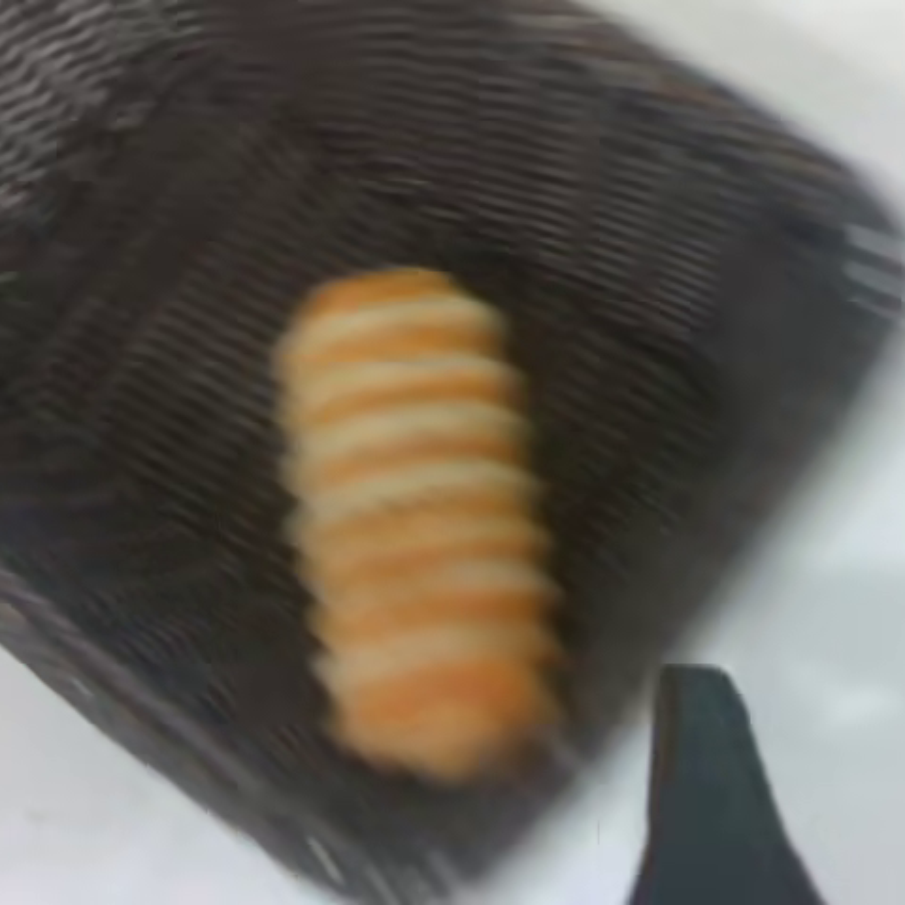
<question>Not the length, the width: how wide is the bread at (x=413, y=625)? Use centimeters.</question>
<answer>about 6.7 cm</answer>
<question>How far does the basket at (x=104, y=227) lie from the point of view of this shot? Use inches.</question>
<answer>about 15.7 in</answer>
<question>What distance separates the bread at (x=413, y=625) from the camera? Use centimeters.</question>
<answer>about 28.2 cm</answer>
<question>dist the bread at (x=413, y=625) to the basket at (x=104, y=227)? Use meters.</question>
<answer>about 0.202 m</answer>
